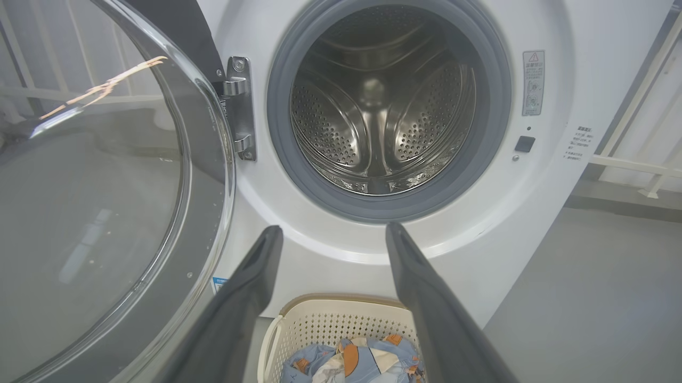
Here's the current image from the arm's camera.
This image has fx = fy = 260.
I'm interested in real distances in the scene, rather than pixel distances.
Please compute the straight-line distance between point (622, 144) and point (601, 75).
=> about 1.199 metres
What is the distance between the camera and point (506, 174)?
=> about 0.382 metres
camera to point (622, 144) distance pls
=> about 1.074 metres
What depth would a depth sensor at the camera report for point (601, 75)?
=> about 0.295 metres
